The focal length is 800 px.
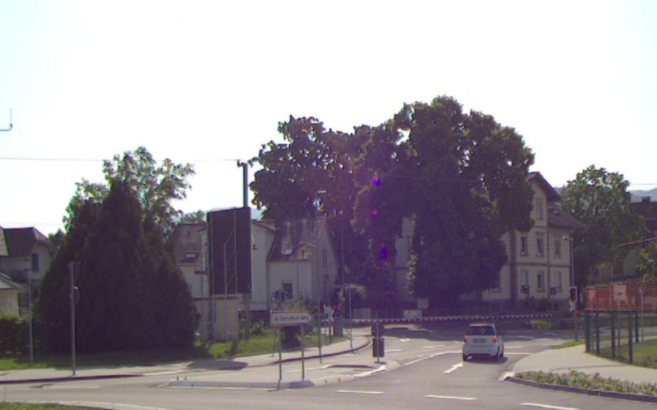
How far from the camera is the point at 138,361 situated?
29.7m

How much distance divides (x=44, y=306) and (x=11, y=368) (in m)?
9.46

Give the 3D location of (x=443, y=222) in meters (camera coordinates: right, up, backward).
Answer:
(9.54, -1.43, -66.10)

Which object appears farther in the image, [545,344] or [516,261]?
[516,261]

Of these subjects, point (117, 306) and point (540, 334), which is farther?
point (540, 334)

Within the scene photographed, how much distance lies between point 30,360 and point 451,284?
44430 millimetres

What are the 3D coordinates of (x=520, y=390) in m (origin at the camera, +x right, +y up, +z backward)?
(3.92, -3.62, -15.77)

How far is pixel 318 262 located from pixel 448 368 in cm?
5263

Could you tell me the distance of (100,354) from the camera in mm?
32201

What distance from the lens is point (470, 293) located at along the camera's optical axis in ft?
247

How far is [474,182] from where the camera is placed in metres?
69.2

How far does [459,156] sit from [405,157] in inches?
184

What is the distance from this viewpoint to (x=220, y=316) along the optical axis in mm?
43271

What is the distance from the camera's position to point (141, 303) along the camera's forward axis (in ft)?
116

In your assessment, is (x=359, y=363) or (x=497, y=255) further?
(x=497, y=255)

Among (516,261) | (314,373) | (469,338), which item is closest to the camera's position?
(314,373)

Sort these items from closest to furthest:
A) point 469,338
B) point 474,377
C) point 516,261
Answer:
1. point 474,377
2. point 469,338
3. point 516,261

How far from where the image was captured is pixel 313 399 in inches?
576

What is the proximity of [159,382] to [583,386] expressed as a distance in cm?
1046

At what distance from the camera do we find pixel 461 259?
65035 mm

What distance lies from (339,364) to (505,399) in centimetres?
1112

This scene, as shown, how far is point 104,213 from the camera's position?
38.1m

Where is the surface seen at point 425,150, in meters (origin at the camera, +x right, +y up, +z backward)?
(8.13, 4.22, -67.19)
